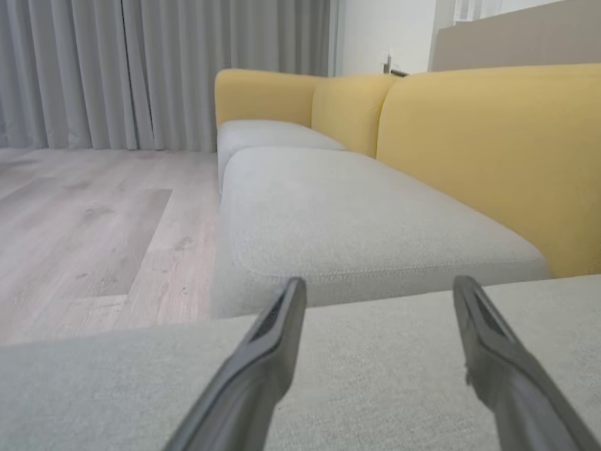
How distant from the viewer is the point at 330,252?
54.4 centimetres

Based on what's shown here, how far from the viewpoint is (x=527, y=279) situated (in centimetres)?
56.5

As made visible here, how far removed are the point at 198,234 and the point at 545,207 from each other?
125.6 cm

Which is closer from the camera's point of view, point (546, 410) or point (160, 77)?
point (546, 410)

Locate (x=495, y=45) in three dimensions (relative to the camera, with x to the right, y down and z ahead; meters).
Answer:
(0.691, -0.648, 1.276)

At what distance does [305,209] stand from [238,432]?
2.066 ft

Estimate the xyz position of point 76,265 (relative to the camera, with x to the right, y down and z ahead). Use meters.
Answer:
(-0.689, 0.128, 1.308)

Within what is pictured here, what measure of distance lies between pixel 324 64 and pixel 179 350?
11.510ft

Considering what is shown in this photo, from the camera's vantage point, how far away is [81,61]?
10.390ft

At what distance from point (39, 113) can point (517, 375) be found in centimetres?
383.9

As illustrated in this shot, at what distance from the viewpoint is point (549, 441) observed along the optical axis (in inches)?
1.99

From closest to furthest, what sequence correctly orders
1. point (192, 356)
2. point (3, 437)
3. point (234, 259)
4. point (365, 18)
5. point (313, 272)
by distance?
point (3, 437)
point (192, 356)
point (313, 272)
point (234, 259)
point (365, 18)

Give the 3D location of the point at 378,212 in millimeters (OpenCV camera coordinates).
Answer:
(142, -24, 672)

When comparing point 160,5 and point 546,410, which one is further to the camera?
point 160,5

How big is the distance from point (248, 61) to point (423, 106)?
2492 mm

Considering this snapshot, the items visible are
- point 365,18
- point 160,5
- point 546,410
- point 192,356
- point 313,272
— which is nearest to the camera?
point 546,410

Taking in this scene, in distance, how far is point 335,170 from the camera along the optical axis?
40.71 inches

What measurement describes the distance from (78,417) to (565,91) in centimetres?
85.7

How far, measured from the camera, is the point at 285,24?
3.304 meters

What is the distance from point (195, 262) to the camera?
4.351 feet

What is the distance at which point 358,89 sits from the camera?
5.819ft

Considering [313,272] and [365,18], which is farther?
[365,18]

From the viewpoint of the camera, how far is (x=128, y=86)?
3272 mm
